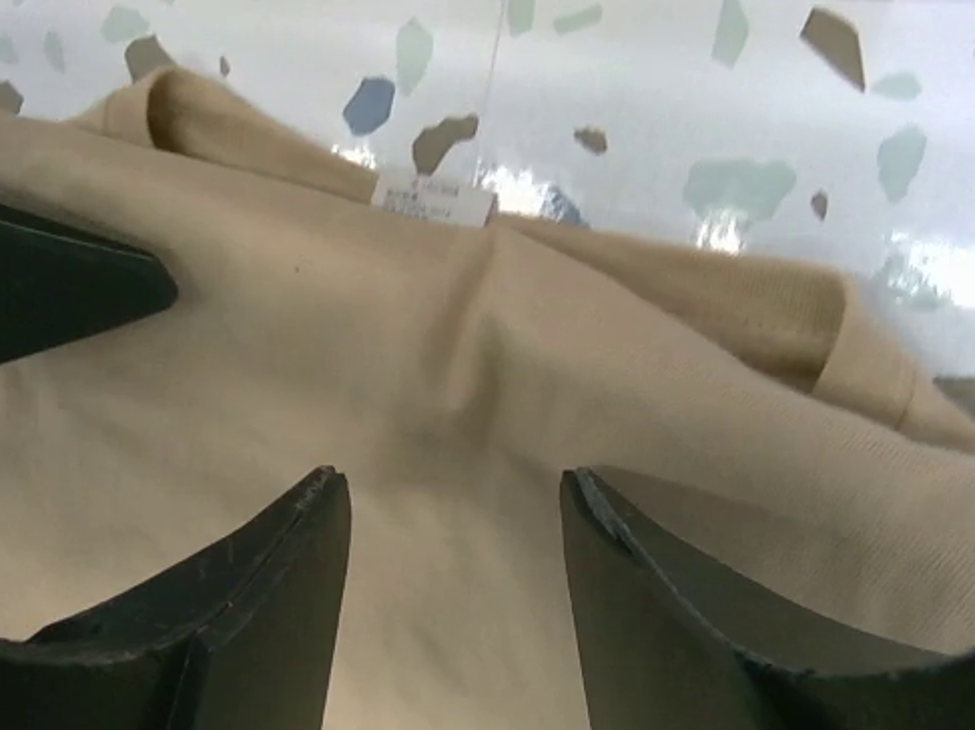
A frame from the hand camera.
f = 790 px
From the tips of the fingers, how far is it to the tan cloth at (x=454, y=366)?
Answer: 2.8 cm
